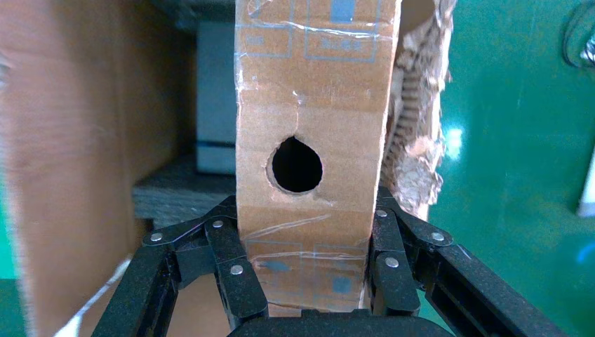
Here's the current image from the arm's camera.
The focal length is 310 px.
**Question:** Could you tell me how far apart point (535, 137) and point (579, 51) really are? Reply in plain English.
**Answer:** The distance from point (535, 137) to point (579, 51) is 12.3 centimeters.

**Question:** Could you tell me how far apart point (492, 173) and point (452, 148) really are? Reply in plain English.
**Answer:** The distance from point (492, 173) to point (452, 148) is 7.7 centimeters.

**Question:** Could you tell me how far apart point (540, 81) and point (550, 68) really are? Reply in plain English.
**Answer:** The distance from point (540, 81) to point (550, 68) is 2.0 centimeters.

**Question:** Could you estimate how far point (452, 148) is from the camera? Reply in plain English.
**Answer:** The camera is separated from point (452, 148) by 45.0 centimeters.

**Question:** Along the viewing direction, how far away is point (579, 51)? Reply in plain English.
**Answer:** Relative to the camera, point (579, 51) sits at a depth of 41.5 centimeters.

